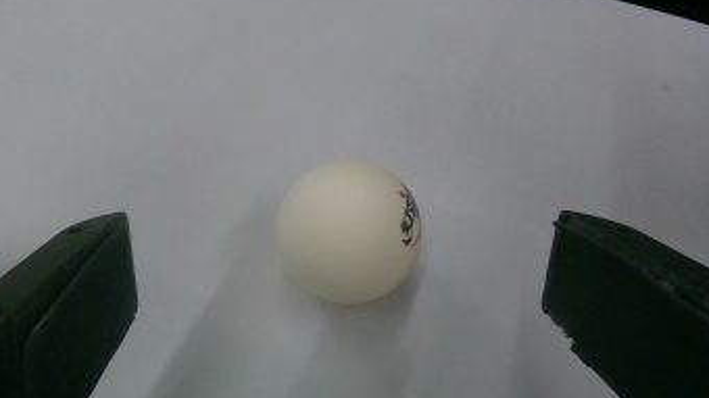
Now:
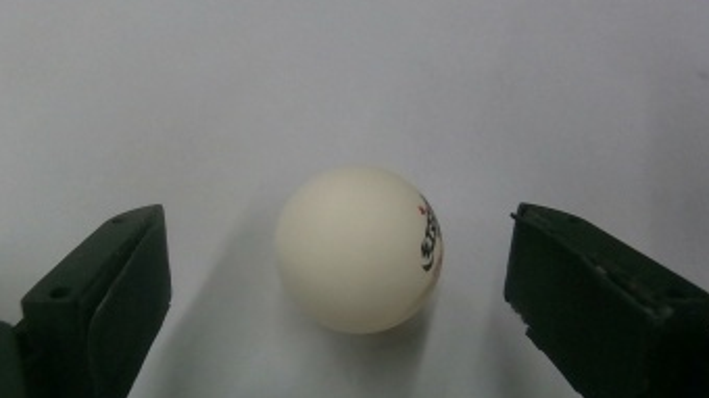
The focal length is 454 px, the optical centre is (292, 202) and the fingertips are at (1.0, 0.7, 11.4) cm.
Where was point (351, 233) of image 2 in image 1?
[341, 214]
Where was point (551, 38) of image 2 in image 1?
[528, 56]
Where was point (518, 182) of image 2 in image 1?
[498, 181]
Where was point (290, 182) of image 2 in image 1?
[290, 181]
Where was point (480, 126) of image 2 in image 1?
[464, 132]
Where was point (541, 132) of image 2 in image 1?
[519, 138]
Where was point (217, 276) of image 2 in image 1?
[227, 261]
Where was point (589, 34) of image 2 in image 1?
[562, 52]
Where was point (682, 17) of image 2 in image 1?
[646, 38]
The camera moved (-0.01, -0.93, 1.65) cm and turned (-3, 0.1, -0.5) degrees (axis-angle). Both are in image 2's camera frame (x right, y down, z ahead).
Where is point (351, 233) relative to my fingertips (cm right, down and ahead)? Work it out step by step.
Match in image 1: (341, 214)
Lens distortion: small
Corrected for the turn = (341, 214) rotated by (3, -0.1, 0.5) degrees = (340, 191)
Shift in y = 191 - 233 = -42 px
Pixels from centre = 191 - 202 = -11 px
Depth = (focal length * move down - pixels from centre * move ahead) / shift = (454 * (-0.93) - (-11) * 1.65) / (-42) = (-422.22 - (-18.15)) / (-42) = -404.07 / (-42) = 9.6 cm
Right of the camera = (x - centre x) * depth / focal length = (351 - 292) * 9.6 / 454 = 1.2 cm
Down from the camera = (y - centre y) * depth / focal length = (233 - 202) * 9.6 / 454 = 0.7 cm
Offset = (right, down, depth) - fingertips = (1.2, 0.7, 9.6) - (1.0, 0.7, 11.4) = (0.2, 0.0, -1.8) cm
Between the fingers? yes
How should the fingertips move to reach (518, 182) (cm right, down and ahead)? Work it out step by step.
Match in image 1: (498, 181)
Lens distortion: small
Corrected for the turn = (498, 181) rotated by (3, -0.1, 0.5) degrees = (498, 159)
Shift in y = 159 - 182 = -23 px
Pixels from centre = 159 - 202 = -43 px
Depth = (focal length * move down - pixels from centre * move ahead) / shift = (454 * (-0.93) - (-43) * 1.65) / (-23) = (-422.22 - (-70.95)) / (-23) = -351.27 / (-23) = 15.3 cm
Right of the camera = (x - centre x) * depth / focal length = (518 - 292) * 15.3 / 454 = 7.6 cm
Down from the camera = (y - centre y) * depth / focal length = (182 - 202) * 15.3 / 454 = -0.7 cm
Offset = (right, down, depth) - fingertips = (7.6, -0.7, 15.3) - (1.0, 0.7, 11.4) = (6.6, -1.4, 3.9) cm
Between the fingers? no
